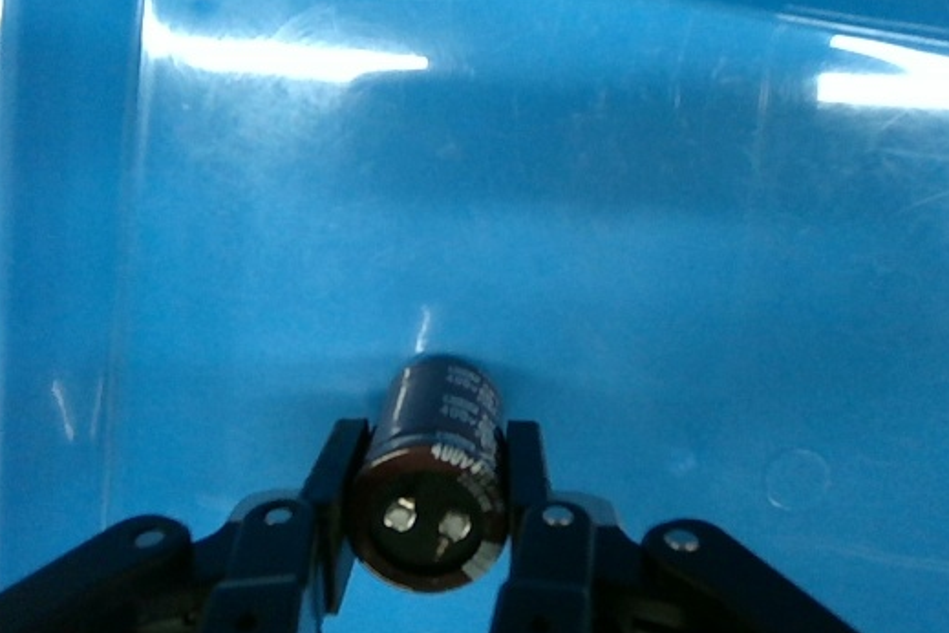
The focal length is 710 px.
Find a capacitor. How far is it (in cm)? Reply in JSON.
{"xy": [430, 472], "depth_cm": 12.7}
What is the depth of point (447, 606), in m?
0.183
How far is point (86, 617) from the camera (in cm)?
9.4
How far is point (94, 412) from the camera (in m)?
0.170
